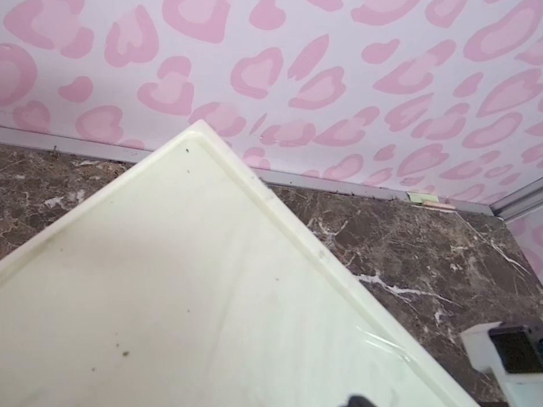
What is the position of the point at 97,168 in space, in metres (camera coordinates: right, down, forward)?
(-0.191, -0.036, 0.391)

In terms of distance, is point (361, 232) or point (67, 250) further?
point (361, 232)

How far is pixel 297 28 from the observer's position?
0.401 meters

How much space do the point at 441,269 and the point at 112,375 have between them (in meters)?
0.626

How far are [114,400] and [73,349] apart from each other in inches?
0.73

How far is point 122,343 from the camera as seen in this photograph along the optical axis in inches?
4.45

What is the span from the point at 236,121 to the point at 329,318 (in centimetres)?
34.3

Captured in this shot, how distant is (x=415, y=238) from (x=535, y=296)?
0.236m

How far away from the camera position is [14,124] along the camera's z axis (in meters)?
0.364

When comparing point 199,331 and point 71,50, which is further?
point 71,50

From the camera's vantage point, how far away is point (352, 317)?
184 mm

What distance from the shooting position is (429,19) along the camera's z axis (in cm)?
45.1

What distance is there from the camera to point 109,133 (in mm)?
425

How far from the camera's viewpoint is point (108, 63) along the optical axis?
0.351 meters

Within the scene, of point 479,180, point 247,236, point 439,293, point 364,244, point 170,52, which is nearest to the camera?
point 247,236

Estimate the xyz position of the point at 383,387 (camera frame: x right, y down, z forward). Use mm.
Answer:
(41, 69, 176)

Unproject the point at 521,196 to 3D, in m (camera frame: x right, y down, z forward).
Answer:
(0.428, -0.014, 0.868)

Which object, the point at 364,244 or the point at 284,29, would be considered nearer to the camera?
the point at 284,29

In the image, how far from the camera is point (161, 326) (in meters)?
0.123

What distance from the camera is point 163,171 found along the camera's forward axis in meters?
0.157

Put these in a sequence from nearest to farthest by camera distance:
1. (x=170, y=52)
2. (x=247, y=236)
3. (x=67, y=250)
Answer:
(x=67, y=250) < (x=247, y=236) < (x=170, y=52)

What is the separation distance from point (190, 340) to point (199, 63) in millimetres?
321
